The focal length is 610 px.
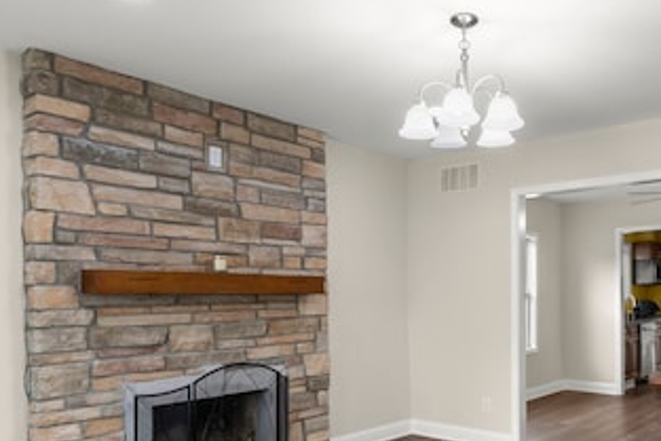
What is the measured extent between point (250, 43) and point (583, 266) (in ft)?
19.3

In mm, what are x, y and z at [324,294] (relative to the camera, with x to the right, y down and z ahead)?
(-26, 593, 4848)

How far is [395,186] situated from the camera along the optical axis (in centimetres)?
581

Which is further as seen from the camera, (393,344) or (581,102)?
(393,344)

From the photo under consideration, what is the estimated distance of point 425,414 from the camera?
5.51 meters

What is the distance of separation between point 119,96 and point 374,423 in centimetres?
326

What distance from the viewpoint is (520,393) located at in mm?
4846

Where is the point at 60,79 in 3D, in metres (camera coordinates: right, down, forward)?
(-1.41, -0.73, 3.77)

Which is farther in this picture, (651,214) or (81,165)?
(651,214)

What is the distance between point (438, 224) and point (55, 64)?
3.13m

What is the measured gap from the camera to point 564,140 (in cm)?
475

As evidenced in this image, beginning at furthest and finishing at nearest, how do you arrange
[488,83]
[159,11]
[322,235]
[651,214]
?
[651,214], [322,235], [488,83], [159,11]

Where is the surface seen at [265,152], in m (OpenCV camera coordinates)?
(-0.43, -0.46, 4.67)

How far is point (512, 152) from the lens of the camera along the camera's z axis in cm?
510

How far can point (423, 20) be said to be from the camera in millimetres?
2976

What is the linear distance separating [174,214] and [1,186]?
89cm

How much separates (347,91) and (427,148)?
1586 millimetres

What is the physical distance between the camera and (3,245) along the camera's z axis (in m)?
3.63

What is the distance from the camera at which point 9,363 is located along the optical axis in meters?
3.55

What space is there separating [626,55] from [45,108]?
10.2 ft

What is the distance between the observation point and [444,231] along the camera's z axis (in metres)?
5.51

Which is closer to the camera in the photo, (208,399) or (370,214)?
(208,399)

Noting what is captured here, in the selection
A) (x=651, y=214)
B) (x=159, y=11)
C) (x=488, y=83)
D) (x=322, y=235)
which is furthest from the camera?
(x=651, y=214)
